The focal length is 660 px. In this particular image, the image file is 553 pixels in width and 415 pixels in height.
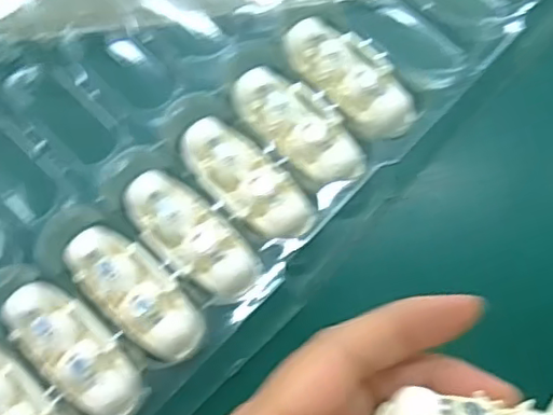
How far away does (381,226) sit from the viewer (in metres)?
0.279

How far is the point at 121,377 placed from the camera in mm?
249

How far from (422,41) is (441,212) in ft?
0.254

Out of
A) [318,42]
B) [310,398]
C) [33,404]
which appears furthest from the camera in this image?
[318,42]

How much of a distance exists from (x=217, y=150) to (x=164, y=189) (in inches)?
1.03

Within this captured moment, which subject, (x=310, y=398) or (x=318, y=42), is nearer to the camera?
(x=310, y=398)

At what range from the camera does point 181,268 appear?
260 mm

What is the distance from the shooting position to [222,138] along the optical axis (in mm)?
271

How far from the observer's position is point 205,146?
268 millimetres

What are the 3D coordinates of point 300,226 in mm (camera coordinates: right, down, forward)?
(10, 8, 263)

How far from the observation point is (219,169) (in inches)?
10.57

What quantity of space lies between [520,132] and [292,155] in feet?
0.338

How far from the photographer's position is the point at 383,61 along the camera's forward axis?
0.915 ft

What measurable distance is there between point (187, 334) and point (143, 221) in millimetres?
47

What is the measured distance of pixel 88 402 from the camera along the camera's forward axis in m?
0.244

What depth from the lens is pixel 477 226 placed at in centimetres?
28.1

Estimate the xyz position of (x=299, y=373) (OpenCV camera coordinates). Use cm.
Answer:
(0.6, 4.5, 17.8)

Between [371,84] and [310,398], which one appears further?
[371,84]

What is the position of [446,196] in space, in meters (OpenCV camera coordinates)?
(0.074, -0.005, 0.284)

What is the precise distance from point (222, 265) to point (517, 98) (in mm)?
150

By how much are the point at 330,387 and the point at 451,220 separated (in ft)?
0.419

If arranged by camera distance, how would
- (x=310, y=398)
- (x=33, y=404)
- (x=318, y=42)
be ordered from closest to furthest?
(x=310, y=398), (x=33, y=404), (x=318, y=42)
